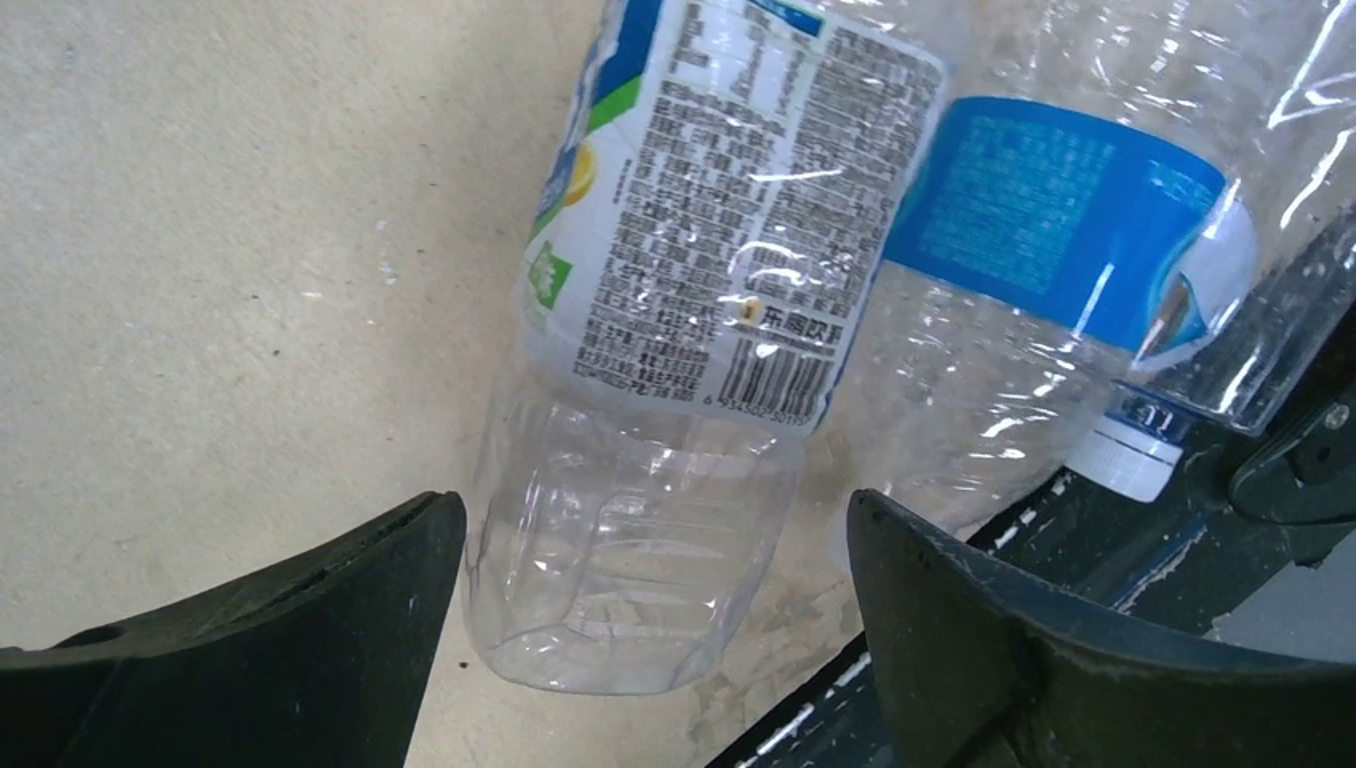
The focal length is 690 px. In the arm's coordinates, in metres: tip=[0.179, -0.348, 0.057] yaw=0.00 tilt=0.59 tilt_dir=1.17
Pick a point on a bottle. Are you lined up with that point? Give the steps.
Bottle: pixel (755, 116)
Where the gripper would land: (618, 431)
Error right in the image: about 0.011 m
Error up in the image: about 0.076 m
Image right, in the arm's axes = (cos(yaw), sin(yaw)) = (cos(0.00), sin(0.00)) = (1.000, 0.000)
Image up, in the arm's axes = (-sin(yaw), cos(yaw)) = (0.000, 1.000)
Move = error right * image right + error up * image up = 0.011 * (1.000, 0.000) + 0.076 * (0.000, 1.000) = (0.011, 0.076) m
New position = tip + move = (0.179, -0.348) + (0.011, 0.076) = (0.190, -0.272) m
Length of the move = sqrt(0.011^2 + 0.076^2) = 0.077 m
Lined up (within 0.02 m)? 0.077 >= 0.02, so no
